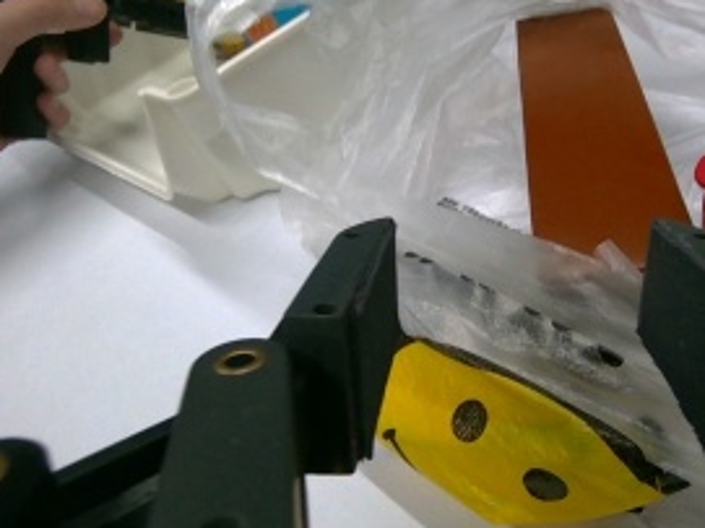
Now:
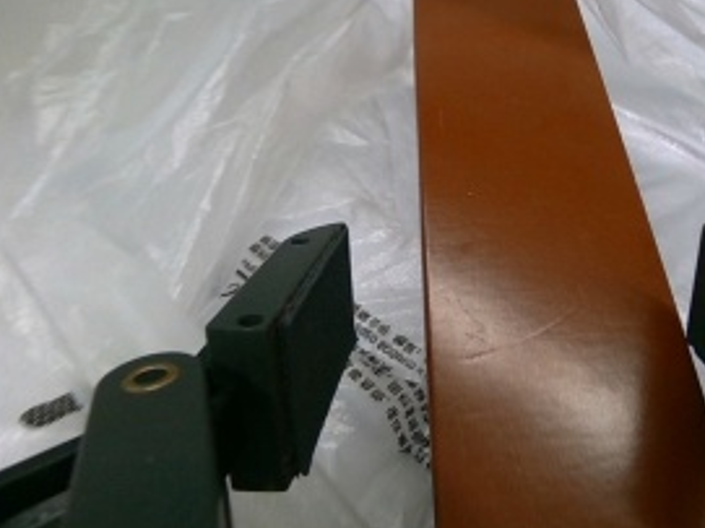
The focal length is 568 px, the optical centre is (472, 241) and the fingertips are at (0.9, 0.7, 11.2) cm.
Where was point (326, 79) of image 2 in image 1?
[469, 104]
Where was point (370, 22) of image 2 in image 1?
[494, 70]
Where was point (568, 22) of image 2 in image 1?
[612, 43]
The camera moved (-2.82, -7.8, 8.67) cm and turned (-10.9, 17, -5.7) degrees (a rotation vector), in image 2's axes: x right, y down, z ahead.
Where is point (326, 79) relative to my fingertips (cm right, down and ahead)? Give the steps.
In image 1: (469, 104)
Lens distortion: small
Without the rotation = (469, 104) rotated by (10.9, -17, 5.7) degrees = (310, -36)
Shift in y = -36 − 79 = -115 px
Pixels from centre = -36 − 241 = -277 px
Depth = (focal length × move down − pixels from centre × move ahead) ÷ shift = (568 × (-7.8) − (-277) × 8.67) ÷ (-115) = (-4430.4 − (-2401.59)) ÷ (-115) = -2028.81 ÷ (-115) = 17.6 cm
Right of the camera = (x − centre x) × depth ÷ focal length = (326 − 472) × 17.6 ÷ 568 = -4.5 cm
Down from the camera = (y − centre y) × depth ÷ focal length = (79 − 241) × 17.6 ÷ 568 = -5.0 cm
From the fingertips = (right, down, depth) − fingertips = (-4.5, -5.0, 17.6) − (0.9, 0.7, 11.2) = (-5.4, -5.7, 6.4) cm
Between the fingers? no
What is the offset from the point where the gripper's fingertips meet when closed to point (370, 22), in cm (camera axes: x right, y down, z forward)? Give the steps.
In image 1: (494, 70)
Lens distortion: small
Without the rotation = (494, 70) rotated by (10.9, -17, 5.7) degrees = (342, -70)
Shift in y = -70 − 22 = -92 px
Pixels from centre = -70 − 241 = -311 px
Depth = (focal length × move down − pixels from centre × move ahead) ÷ shift = (568 × (-7.8) − (-311) × 8.67) ÷ (-92) = (-4430.4 − (-2696.37)) ÷ (-92) = -1734.03 ÷ (-92) = 18.8 cm
Right of the camera = (x − centre x) × depth ÷ focal length = (370 − 472) × 18.8 ÷ 568 = -3.4 cm
Down from the camera = (y − centre y) × depth ÷ focal length = (22 − 241) × 18.8 ÷ 568 = -7.2 cm
From the fingertips = (right, down, depth) − fingertips = (-3.4, -7.2, 18.8) − (0.9, 0.7, 11.2) = (-4.3, -7.9, 7.6) cm
Between the fingers? no
